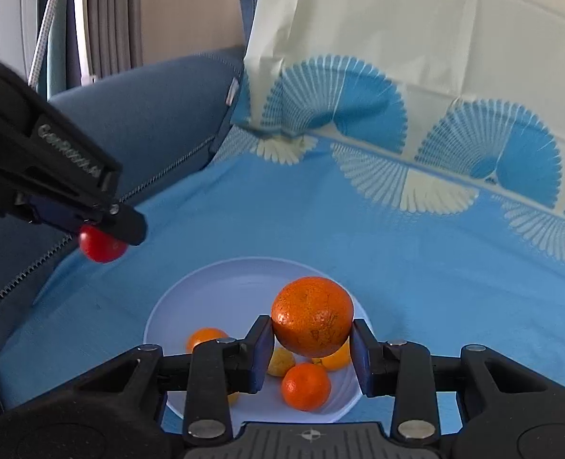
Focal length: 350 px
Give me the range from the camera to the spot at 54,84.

approximately 69.4 cm

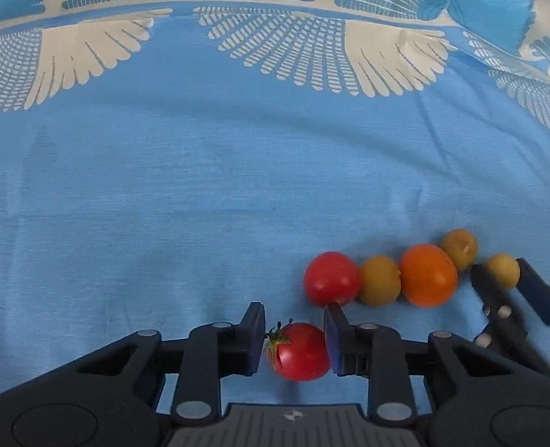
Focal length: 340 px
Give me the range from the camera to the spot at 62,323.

approximately 15.9 cm

